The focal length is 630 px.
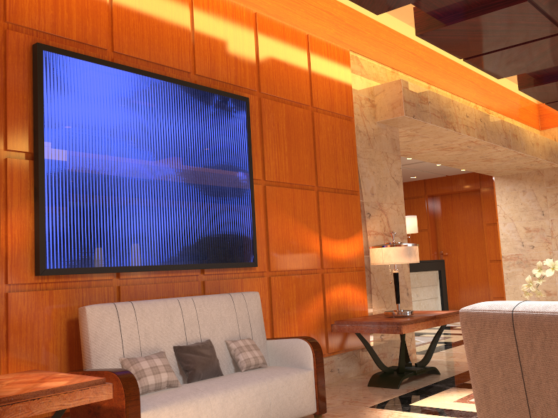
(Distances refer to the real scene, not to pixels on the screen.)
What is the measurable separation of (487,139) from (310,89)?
3744mm

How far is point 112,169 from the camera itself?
13.9 ft

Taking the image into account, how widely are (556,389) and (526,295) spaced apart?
1.66m

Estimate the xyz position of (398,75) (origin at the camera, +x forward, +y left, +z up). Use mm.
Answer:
(7879, -1482, 1662)

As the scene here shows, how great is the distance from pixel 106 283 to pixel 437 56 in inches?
248

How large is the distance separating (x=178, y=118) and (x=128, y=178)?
2.29ft

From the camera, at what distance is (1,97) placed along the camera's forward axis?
3.73m

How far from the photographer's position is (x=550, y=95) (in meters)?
8.79

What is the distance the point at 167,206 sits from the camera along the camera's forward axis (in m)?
4.57

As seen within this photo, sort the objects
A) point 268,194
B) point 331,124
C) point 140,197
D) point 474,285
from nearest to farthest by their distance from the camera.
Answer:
point 140,197 < point 268,194 < point 331,124 < point 474,285

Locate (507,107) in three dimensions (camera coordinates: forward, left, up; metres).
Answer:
(10.80, -3.84, 1.71)

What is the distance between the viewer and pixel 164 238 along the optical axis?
4.52 meters

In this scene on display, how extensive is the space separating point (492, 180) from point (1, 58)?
476 inches

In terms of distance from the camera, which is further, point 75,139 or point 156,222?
point 156,222

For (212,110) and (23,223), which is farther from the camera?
(212,110)

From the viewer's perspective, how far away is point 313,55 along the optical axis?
6374 millimetres

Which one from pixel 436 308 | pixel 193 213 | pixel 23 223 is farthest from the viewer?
pixel 436 308

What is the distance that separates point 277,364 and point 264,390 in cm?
66

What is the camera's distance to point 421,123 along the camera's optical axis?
7541 millimetres

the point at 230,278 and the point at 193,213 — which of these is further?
the point at 230,278

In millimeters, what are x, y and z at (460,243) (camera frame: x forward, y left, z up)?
(14804, -4192, -788)

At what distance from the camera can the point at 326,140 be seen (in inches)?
252

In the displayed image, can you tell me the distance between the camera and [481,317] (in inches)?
72.1
